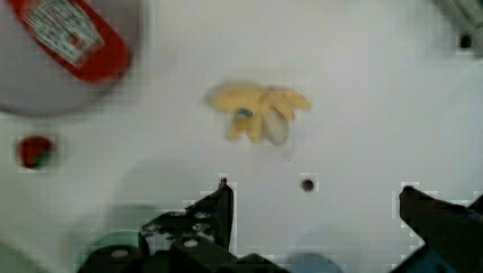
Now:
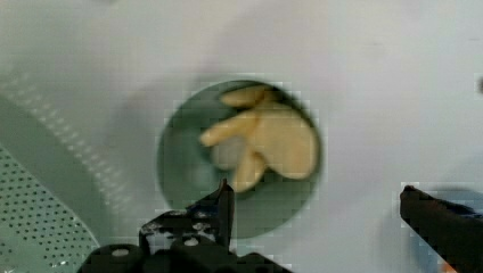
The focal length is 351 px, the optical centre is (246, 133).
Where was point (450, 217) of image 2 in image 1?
on the gripper
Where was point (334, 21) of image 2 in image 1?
out of view
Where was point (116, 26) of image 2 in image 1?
out of view
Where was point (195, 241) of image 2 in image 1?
on the gripper
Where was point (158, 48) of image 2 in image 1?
out of view
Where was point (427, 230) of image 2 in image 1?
on the gripper
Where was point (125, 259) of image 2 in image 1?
on the gripper
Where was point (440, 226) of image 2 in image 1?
on the gripper
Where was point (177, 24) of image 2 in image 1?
out of view
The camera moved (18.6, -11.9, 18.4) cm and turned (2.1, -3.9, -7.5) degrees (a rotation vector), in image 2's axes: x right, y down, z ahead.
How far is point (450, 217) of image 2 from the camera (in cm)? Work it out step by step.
Match in image 1: it moves with the camera, so can't triangulate
Depth ≈ 13.1 cm
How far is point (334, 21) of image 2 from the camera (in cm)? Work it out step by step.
Match in image 1: out of view, so can't triangulate
Depth ≈ 34.9 cm
